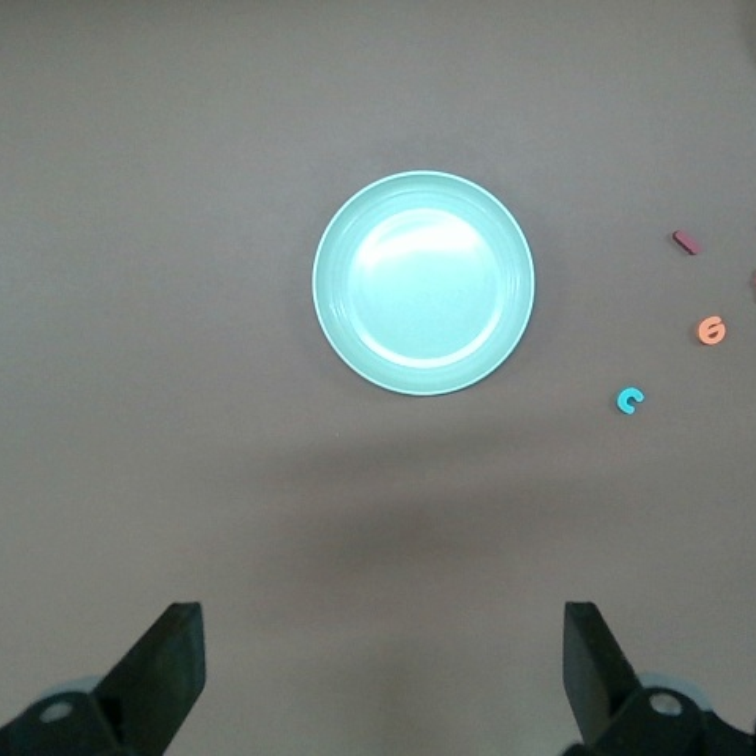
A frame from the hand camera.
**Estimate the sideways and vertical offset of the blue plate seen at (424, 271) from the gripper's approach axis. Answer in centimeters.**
right 1.0 centimeters, up 13.1 centimeters

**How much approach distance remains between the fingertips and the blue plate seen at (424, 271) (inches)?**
16.1 inches

